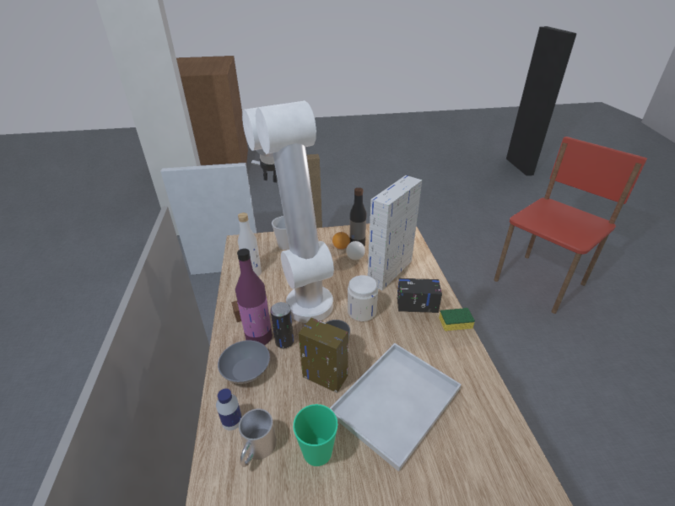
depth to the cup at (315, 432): 88.3 centimetres
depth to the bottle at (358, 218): 140.7 centimetres
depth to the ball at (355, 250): 138.6 centimetres
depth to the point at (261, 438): 81.9 centimetres
